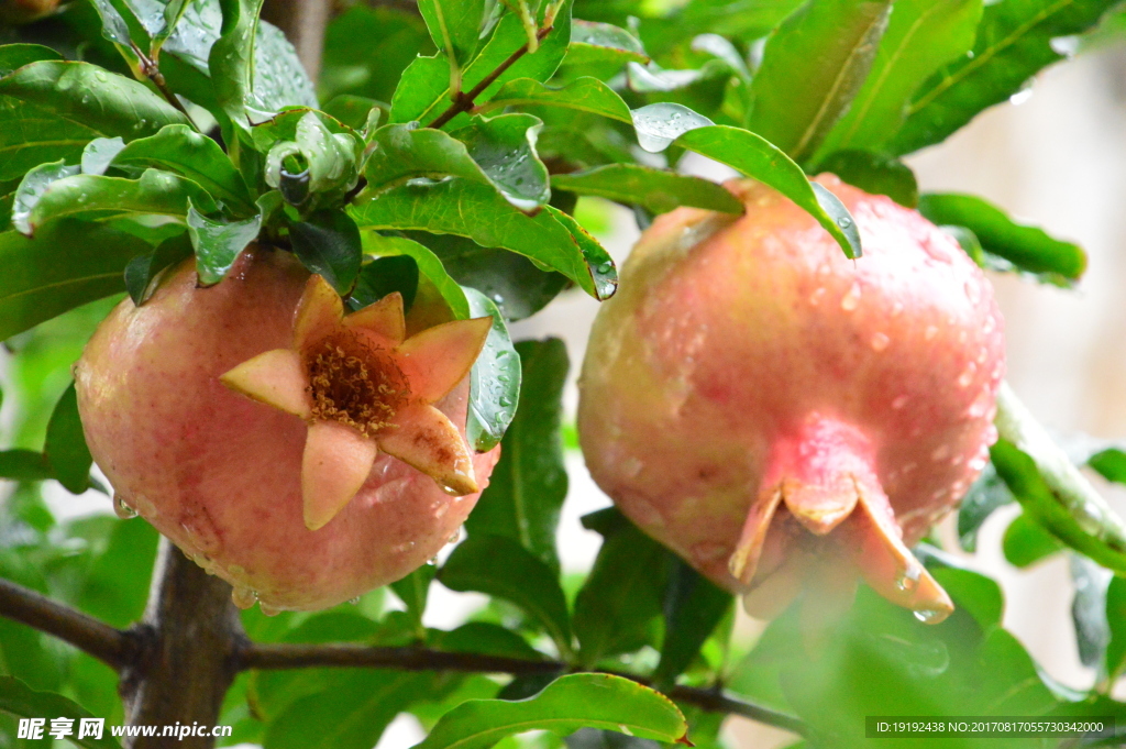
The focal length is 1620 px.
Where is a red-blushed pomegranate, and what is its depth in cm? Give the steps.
Position in the image: (795, 394)
Edge pixels: (589, 347), (991, 441)
Size in the image = sqrt((991 - 589)^2 + (441 - 347)^2) = 413 px
True size: about 9.0 cm
Distance = focal length * true size / size in the image = 1620 * 9.0 / 413 = 35.3 cm
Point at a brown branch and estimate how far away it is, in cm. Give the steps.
Position in the image: (482, 665)
Edge pixels: (247, 648), (802, 724)
Size in the image = sqrt((802 - 247)^2 + (724 - 648)^2) = 560 px
True size: about 14.6 cm
Distance = focal length * true size / size in the image = 1620 * 14.6 / 560 = 42.2 cm
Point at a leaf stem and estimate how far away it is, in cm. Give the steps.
Position in the image: (485, 83)
Edge pixels: (432, 128), (553, 25)
Size in the image = sqrt((553 - 432)^2 + (128 - 25)^2) = 159 px
True size: about 3.2 cm
Distance = focal length * true size / size in the image = 1620 * 3.2 / 159 = 32.6 cm
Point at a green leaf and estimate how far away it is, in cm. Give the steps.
Position in the image: (486, 227)
Edge pixels: (354, 206), (613, 267)
Size in the image = sqrt((613 - 354)^2 + (267 - 206)^2) = 266 px
True size: about 5.1 cm
Distance = focal length * true size / size in the image = 1620 * 5.1 / 266 = 31.1 cm
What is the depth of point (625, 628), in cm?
44.2
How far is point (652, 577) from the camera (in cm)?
44.4
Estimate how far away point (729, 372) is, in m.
0.344
